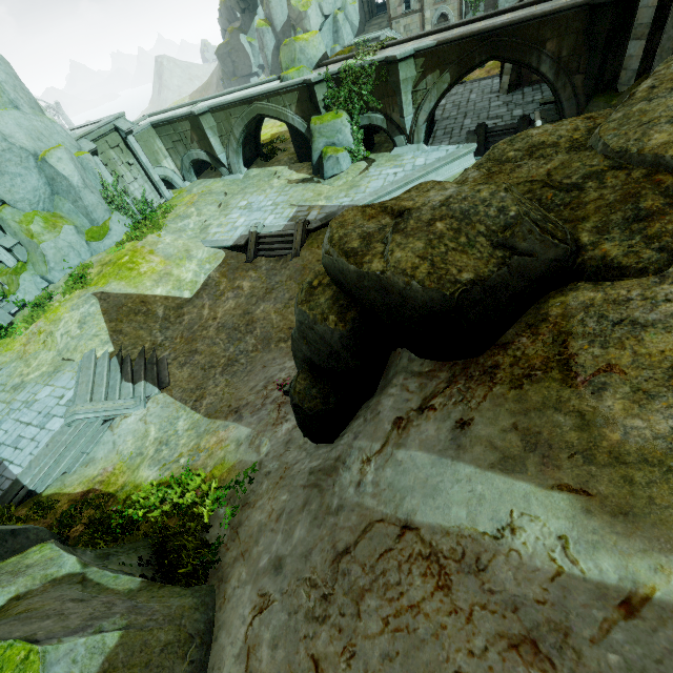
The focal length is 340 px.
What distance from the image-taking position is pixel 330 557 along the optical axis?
13.2 ft

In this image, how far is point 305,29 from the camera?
137ft

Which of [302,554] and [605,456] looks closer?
[605,456]

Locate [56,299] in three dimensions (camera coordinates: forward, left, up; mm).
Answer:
(18906, 15745, 2097)

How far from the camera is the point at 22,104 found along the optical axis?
18203 millimetres

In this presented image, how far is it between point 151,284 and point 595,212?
759 inches

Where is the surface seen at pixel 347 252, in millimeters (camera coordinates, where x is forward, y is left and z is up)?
(4434, -145, 1101)

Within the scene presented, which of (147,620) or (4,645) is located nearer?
(4,645)

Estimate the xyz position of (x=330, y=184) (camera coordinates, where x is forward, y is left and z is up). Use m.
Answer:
(21.17, 0.36, 9.56)

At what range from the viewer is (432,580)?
303cm

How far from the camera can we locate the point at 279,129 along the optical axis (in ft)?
109

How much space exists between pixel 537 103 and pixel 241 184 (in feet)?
67.8

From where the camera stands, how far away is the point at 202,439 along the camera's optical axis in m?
10.9

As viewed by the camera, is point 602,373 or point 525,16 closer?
point 602,373

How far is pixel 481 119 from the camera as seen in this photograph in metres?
21.8

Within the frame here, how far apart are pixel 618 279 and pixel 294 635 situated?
5.34 m

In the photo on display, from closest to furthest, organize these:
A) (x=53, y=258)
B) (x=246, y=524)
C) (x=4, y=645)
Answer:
(x=4, y=645) < (x=246, y=524) < (x=53, y=258)

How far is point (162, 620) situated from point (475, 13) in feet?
200

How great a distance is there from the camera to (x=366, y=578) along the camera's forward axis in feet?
11.6

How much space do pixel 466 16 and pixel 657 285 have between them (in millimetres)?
56602

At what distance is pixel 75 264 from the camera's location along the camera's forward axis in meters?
20.3

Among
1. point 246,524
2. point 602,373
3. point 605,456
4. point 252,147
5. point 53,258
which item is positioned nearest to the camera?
point 605,456

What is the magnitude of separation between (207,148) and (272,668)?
30.5 metres
